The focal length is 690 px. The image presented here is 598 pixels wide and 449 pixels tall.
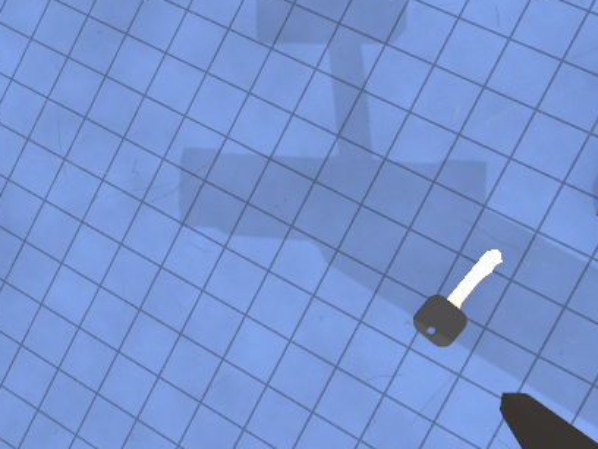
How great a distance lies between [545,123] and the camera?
0.351 m

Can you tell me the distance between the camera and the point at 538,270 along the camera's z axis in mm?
352

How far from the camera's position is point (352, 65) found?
0.361 metres

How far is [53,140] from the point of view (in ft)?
1.241

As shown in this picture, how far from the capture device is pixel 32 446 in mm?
380

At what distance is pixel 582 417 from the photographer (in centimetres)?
35.1

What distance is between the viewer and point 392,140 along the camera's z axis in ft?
1.177

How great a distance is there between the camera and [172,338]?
37.1 cm

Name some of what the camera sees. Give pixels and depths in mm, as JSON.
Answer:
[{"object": "key", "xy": [449, 307], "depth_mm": 353}]

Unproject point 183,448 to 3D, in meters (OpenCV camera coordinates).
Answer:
(-0.062, 0.118, 0.371)
